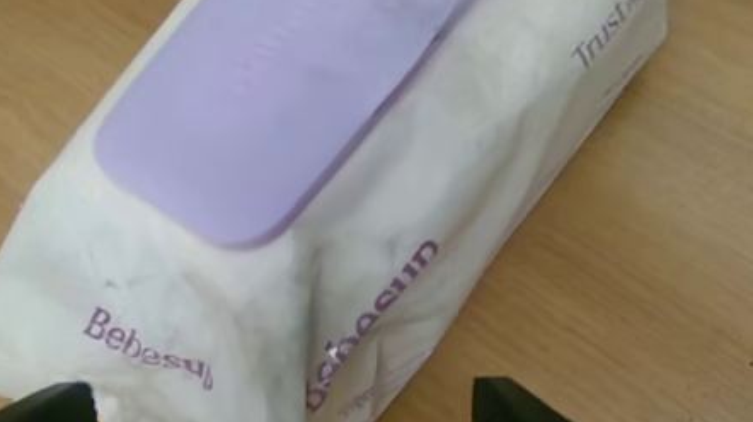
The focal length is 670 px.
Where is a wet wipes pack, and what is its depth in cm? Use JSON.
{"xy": [367, 206], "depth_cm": 14.9}
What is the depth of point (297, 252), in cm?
14.5
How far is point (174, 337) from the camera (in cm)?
16.7
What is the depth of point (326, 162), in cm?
14.7
